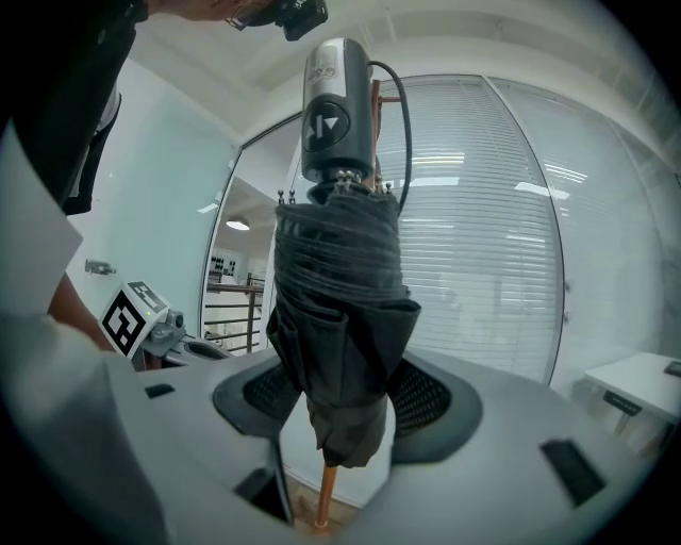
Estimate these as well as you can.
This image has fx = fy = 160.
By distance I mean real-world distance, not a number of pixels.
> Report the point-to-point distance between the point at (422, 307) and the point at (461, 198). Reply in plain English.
Somewhere around 36.3 centimetres.
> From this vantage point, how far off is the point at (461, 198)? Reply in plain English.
Looks like 41.6 centimetres.
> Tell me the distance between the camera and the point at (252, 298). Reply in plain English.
About 200.8 centimetres from the camera.
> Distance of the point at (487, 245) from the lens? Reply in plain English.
36.6 centimetres, roughly.
